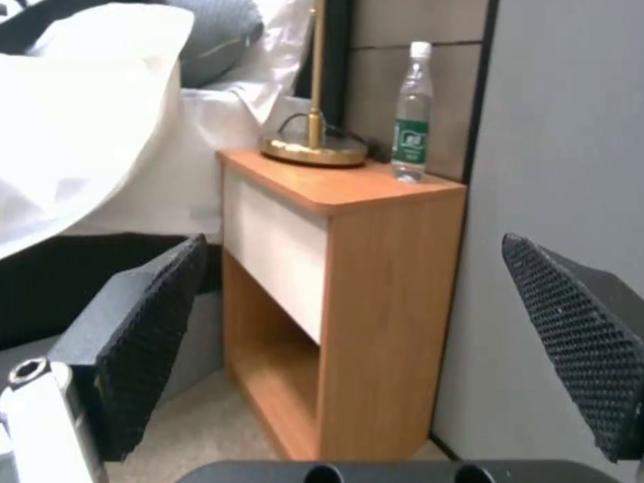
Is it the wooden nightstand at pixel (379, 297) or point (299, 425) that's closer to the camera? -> the wooden nightstand at pixel (379, 297)
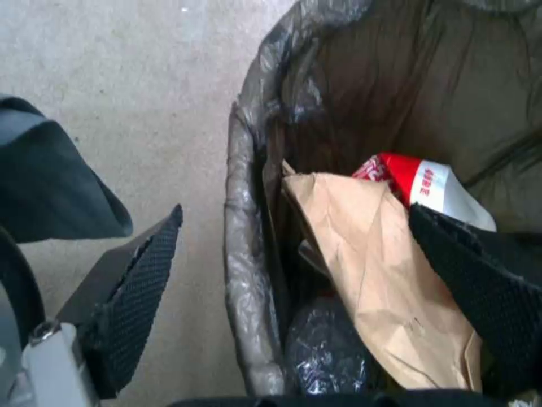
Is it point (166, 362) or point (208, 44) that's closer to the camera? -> point (166, 362)
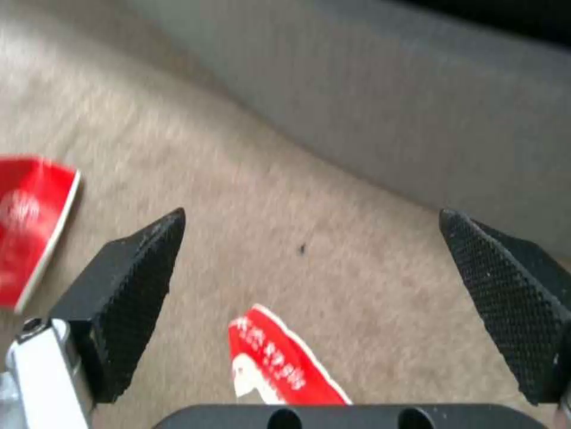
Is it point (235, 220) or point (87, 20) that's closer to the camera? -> point (235, 220)
